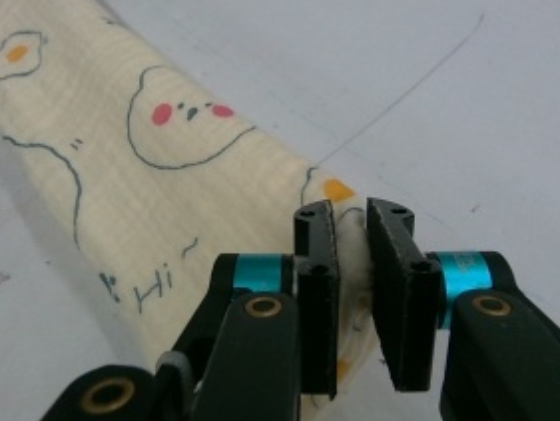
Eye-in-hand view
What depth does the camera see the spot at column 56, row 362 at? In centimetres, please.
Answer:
15.5cm
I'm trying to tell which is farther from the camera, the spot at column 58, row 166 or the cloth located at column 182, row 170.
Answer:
the spot at column 58, row 166
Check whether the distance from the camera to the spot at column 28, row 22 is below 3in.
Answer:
nope
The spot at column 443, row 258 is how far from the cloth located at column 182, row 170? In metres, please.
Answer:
0.091m
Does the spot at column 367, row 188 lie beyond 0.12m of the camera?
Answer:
yep
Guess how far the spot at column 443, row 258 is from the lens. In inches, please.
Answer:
3.1in
